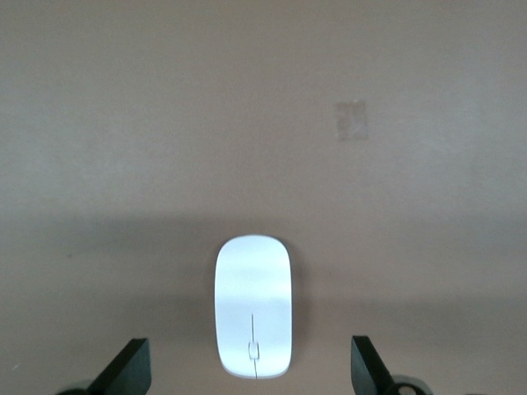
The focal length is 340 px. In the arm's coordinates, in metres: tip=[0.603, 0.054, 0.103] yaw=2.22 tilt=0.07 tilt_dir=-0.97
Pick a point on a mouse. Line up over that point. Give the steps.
Mouse: pixel (253, 305)
Going straight down, the gripper lands at: (270, 282)
Error right in the image ≈ -0.013 m
Error up in the image ≈ -0.019 m
Image right, in the arm's axes = (cos(yaw), sin(yaw)) = (cos(2.22), sin(2.22)) = (-0.605, 0.797)
Image up, in the arm's axes = (-sin(yaw), cos(yaw)) = (-0.797, -0.605)
Move = error right × image right + error up × image up = -0.013 × (-0.605, 0.797) + (-0.019) × (-0.797, -0.605) = (0.023, 0.001) m
New position = tip + move = (0.603, 0.054) + (0.023, 0.001) = (0.626, 0.055) m
Distance to move = √(0.023² + 0.001²) = 0.023 m
Already lined up (within 0.02 m)? 0.023 ≥ 0.02, so no
